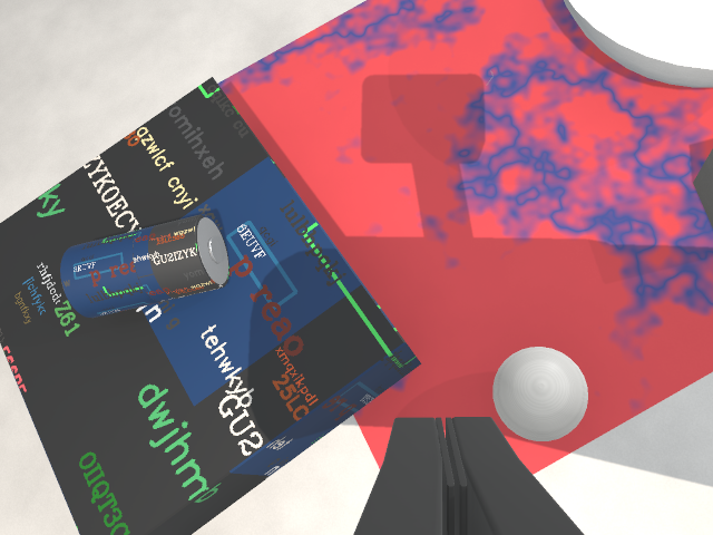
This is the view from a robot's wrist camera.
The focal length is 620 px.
fingertip plane to the box near (192, 365) (inches):
4.9
the box near (192, 365) left-right relation to gripper:
left
the ball left/right of gripper:
right
